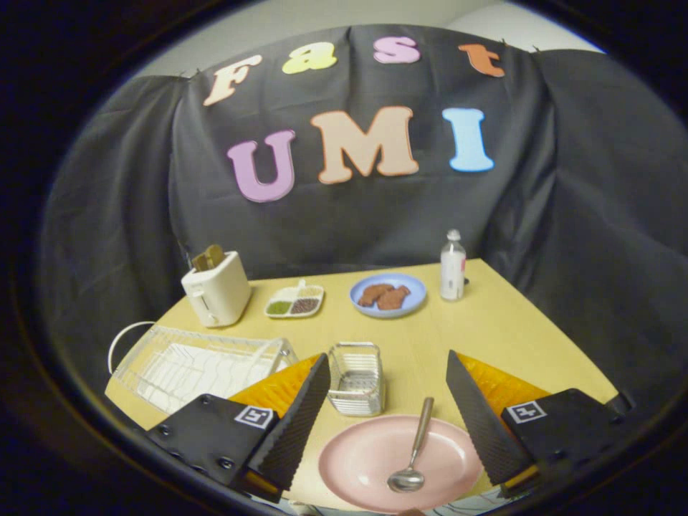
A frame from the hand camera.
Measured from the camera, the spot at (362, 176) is 0.784m away.
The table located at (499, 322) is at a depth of 0.422m.
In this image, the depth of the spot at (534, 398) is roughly 0.055m.
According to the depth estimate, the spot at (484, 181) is 0.704m from the camera.
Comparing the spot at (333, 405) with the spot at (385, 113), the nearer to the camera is the spot at (333, 405).
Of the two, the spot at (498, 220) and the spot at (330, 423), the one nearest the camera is the spot at (330, 423).
